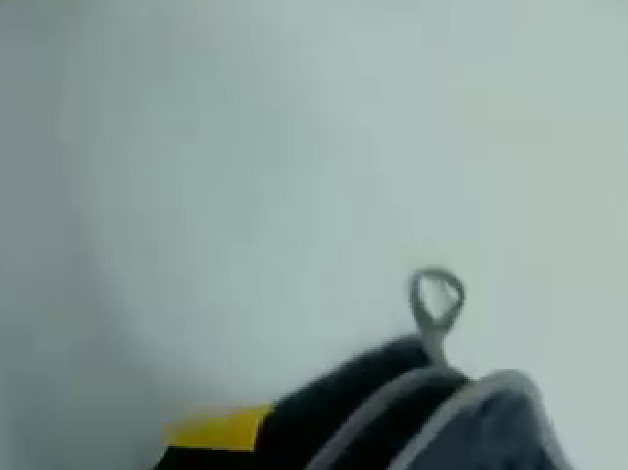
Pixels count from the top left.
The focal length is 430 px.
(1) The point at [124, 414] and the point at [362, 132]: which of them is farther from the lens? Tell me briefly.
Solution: The point at [362, 132] lies farther out.
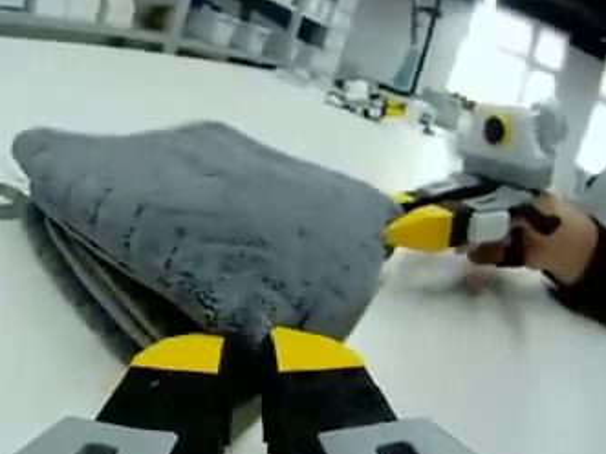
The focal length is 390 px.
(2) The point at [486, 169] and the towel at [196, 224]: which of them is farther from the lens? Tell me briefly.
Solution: The point at [486, 169] lies farther out.
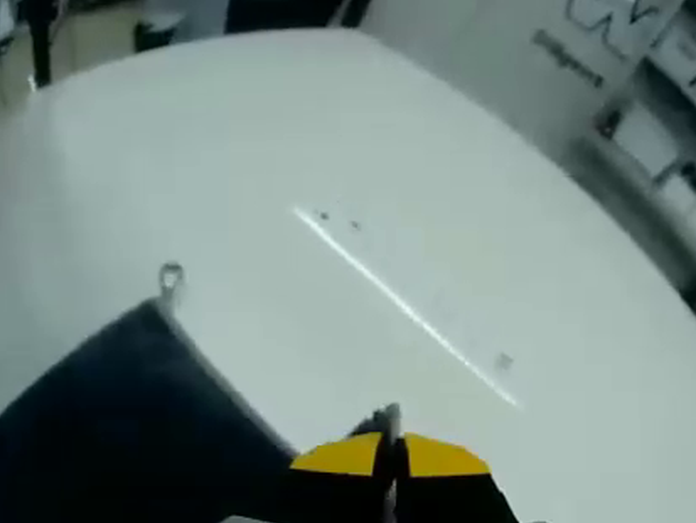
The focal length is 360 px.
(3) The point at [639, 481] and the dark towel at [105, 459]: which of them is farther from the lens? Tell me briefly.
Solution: The point at [639, 481] lies farther out.
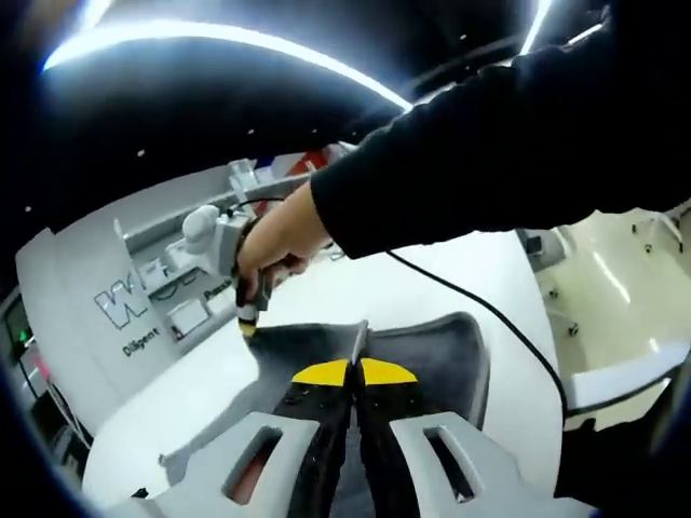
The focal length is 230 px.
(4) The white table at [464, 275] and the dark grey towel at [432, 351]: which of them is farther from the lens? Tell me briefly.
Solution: The white table lies farther out.
